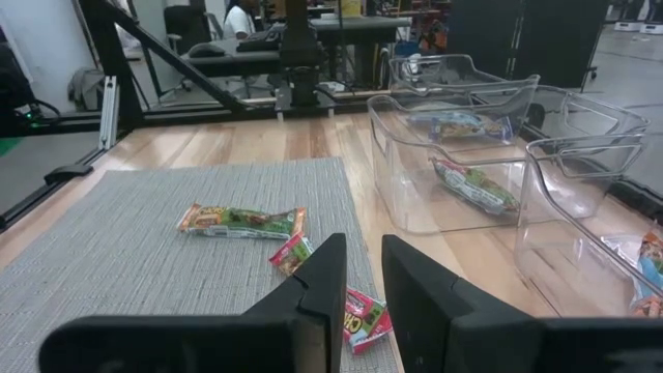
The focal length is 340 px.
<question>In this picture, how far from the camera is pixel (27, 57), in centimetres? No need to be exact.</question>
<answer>295 cm</answer>
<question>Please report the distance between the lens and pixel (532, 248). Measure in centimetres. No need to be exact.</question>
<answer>32 cm</answer>
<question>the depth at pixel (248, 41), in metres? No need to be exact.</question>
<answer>1.21 m</answer>
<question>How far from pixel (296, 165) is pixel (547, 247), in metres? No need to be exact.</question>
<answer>0.34 m</answer>
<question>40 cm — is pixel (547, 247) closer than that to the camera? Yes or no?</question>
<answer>yes</answer>
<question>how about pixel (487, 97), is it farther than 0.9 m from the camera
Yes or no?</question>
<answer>no</answer>
